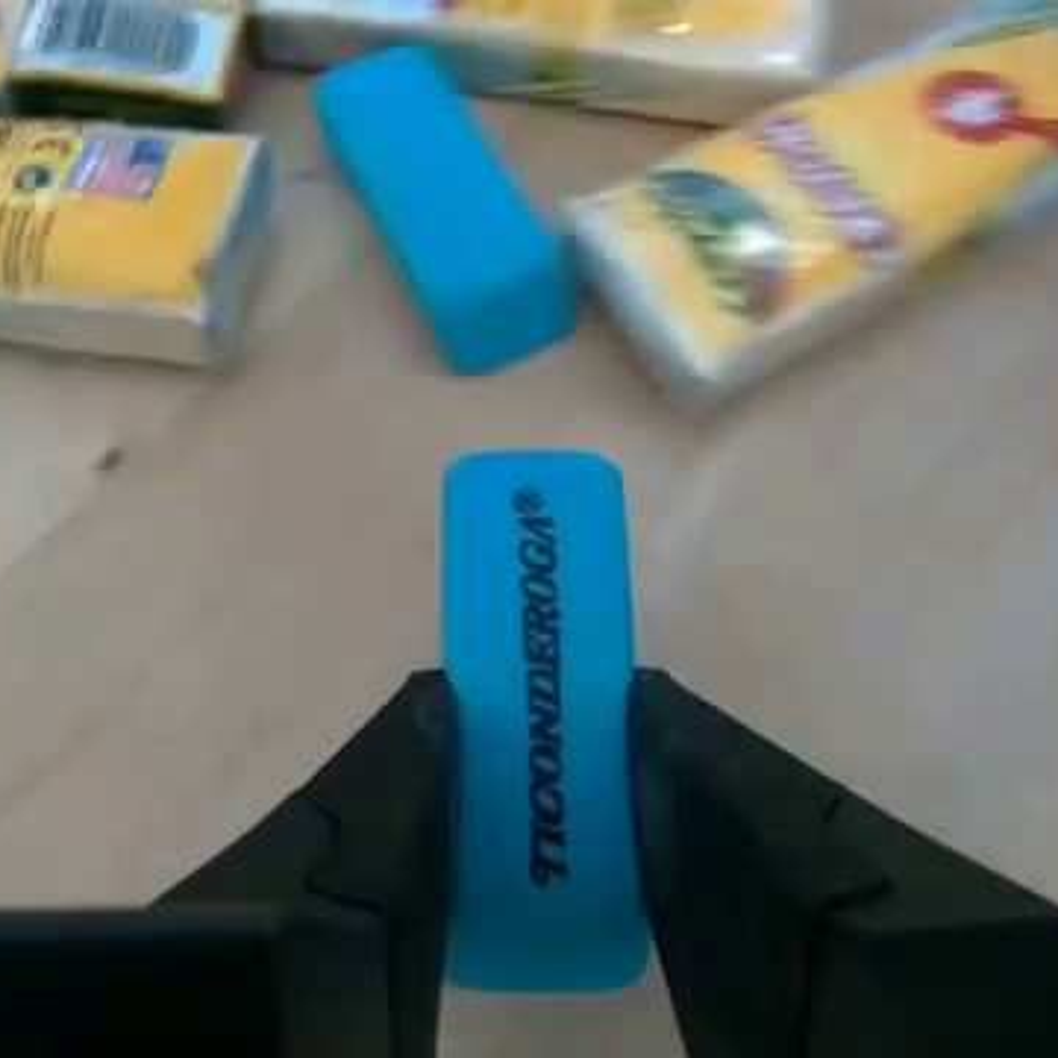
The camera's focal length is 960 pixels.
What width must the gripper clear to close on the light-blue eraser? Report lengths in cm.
Roughly 1.6 centimeters.
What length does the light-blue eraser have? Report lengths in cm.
Roughly 5.1 centimeters.
